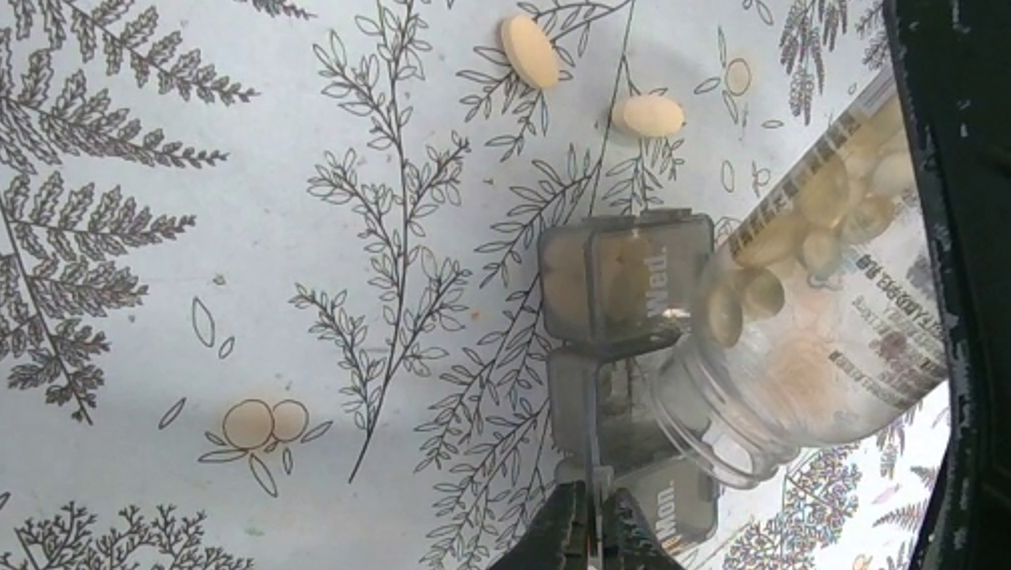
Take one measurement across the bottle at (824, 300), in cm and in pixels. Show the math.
True span ~ 4.8 cm
Endpoints: (743, 224), (925, 394)
Span in pixels = sqrt((925 - 743)**2 + (394 - 224)**2) = 249 px
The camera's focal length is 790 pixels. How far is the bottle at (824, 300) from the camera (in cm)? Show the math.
Depth = focal length * true span / span in pixels = 790 * 4.8 / 249 = 15.2 cm
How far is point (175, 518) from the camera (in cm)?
15.2
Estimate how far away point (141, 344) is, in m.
0.141
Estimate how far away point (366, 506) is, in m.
0.175
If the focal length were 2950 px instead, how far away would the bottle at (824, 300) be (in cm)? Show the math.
Depth = focal length * true span / span in pixels = 2950 * 4.8 / 249 = 56.9 cm
